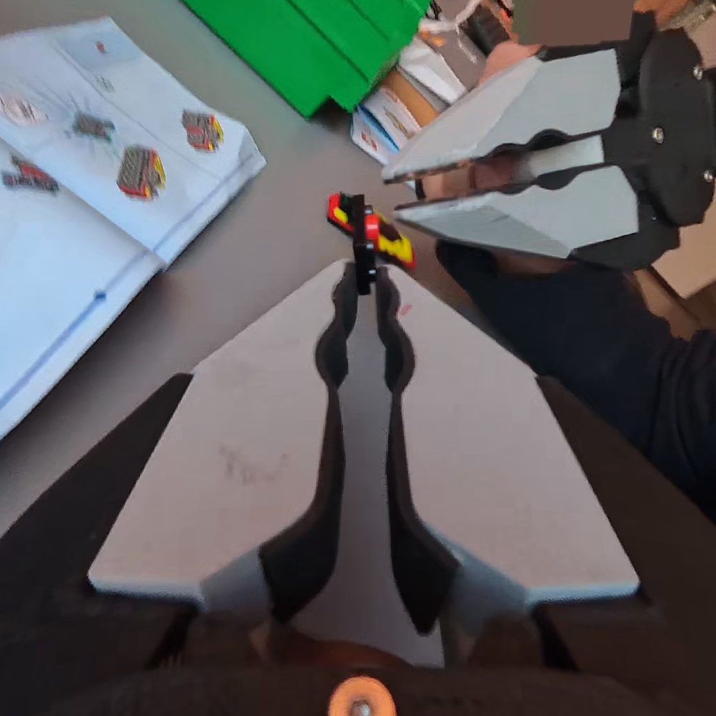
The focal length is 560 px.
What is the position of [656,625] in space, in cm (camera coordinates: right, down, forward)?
(3.2, 2.8, 6.2)

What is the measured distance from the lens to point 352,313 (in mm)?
124

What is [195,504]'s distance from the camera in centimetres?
7.5

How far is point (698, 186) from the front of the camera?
8.49 inches

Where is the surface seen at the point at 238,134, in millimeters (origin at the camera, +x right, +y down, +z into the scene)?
(-64, -123, 300)

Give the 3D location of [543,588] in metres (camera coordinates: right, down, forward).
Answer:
(0.021, 0.026, 0.065)

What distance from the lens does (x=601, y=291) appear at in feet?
1.187

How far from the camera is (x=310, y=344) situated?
103 mm

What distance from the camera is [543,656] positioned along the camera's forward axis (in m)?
0.062

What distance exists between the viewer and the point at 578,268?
0.351 metres

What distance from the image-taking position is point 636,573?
0.219 feet

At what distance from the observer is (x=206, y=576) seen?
0.219 ft
